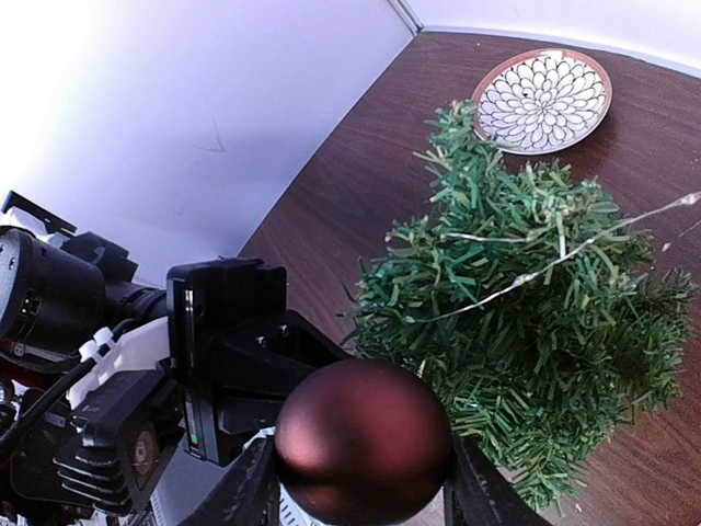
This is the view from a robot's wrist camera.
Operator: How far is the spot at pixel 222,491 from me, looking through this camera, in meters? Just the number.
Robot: 0.065
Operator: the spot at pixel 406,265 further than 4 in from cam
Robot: yes
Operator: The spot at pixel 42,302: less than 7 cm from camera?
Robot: no
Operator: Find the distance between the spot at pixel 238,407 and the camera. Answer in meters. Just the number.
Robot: 0.150
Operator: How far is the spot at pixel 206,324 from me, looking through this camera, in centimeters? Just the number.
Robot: 16.1
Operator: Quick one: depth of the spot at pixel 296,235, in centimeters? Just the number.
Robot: 67.8
